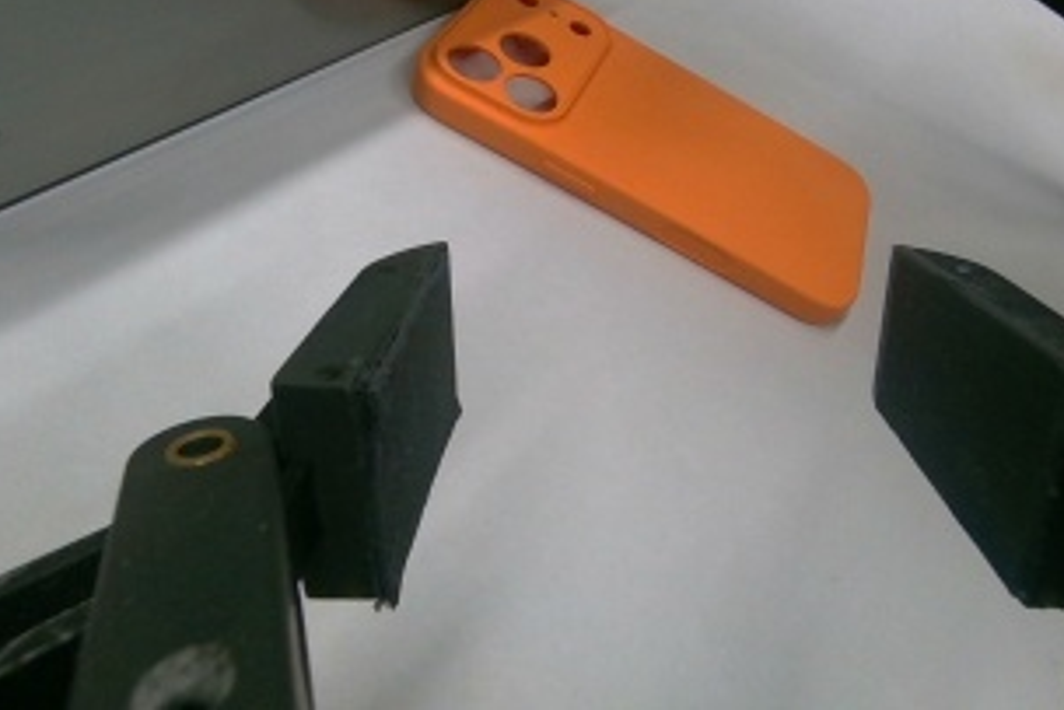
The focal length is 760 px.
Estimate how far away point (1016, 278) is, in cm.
29.7
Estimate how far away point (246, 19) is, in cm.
18.1
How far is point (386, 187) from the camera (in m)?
0.207
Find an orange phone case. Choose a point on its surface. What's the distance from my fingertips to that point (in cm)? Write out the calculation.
Where the fingertips would meet: at (659, 304), depth ≈ 11.2 cm
Orange phone case: at (537, 78), depth ≈ 23.4 cm
Forward = object depth − fingertip depth = 23.4 − 11.2 = 12.2 cm
Right of the fingertips ≈ -2.7 cm
Down from the fingertips ≈ -6.7 cm
Straight-line distance = √(forward² + right² + down²) = √(12.2² + (-2.7)² + (-6.7)²) = 14.2 cm
